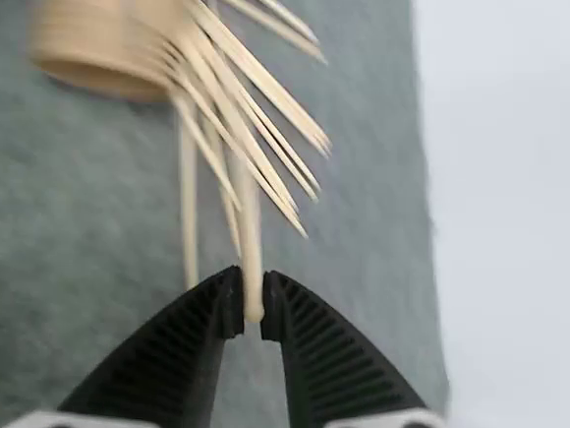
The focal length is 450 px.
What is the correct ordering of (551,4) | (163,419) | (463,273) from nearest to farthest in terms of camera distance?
(163,419) < (551,4) < (463,273)

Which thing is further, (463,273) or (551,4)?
(463,273)

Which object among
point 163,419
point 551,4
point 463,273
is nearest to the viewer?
point 163,419

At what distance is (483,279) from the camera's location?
0.495 meters

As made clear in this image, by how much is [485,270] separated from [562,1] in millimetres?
267

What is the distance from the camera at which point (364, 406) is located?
8.4 cm

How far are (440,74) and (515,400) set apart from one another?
1.174ft

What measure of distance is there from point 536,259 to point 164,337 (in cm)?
45.6

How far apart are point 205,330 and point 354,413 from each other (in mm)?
39

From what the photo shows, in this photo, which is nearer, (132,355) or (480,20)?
(132,355)

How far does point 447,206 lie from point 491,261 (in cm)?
7.5

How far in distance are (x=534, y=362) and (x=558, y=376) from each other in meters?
0.024

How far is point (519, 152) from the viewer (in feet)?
1.525

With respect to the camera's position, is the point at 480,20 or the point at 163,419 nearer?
the point at 163,419

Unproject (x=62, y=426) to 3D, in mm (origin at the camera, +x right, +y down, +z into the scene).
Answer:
(-35, 33, 70)

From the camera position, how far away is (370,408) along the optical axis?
0.274ft

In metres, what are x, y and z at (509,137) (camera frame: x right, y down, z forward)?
(0.233, -0.080, 0.471)

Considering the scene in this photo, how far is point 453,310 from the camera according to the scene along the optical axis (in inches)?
20.41

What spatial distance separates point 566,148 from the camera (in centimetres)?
43.4

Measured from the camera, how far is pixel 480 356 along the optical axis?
504 mm

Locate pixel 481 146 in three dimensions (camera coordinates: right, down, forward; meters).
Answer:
(0.212, -0.073, 0.490)

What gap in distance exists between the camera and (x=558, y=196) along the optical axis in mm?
442

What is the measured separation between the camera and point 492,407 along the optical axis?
1.638ft
